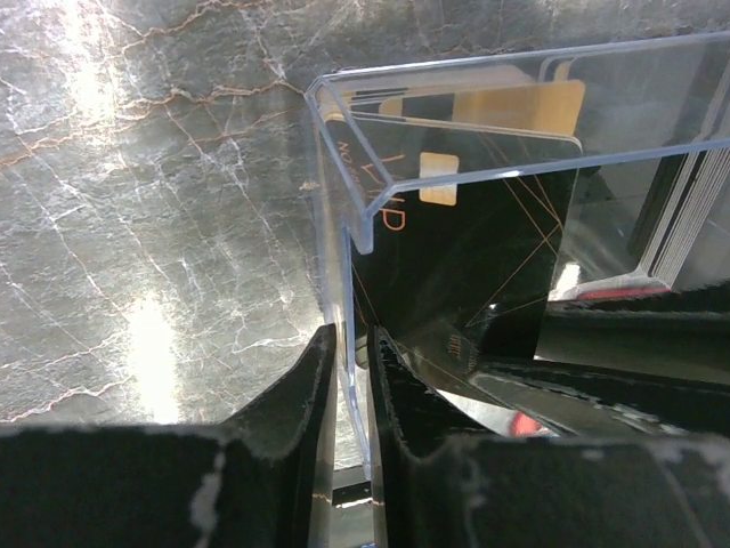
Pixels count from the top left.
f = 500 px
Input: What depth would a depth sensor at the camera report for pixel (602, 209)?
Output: ~17.2 centimetres
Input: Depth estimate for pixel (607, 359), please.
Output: ~12.5 centimetres
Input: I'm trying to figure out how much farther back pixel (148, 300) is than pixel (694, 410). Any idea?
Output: ~5.9 centimetres
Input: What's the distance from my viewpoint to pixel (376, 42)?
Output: ~12.5 centimetres
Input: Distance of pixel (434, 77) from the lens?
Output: ~13.3 centimetres
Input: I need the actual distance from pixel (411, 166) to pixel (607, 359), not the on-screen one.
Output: ~7.0 centimetres
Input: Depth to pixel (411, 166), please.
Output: ~11.4 centimetres
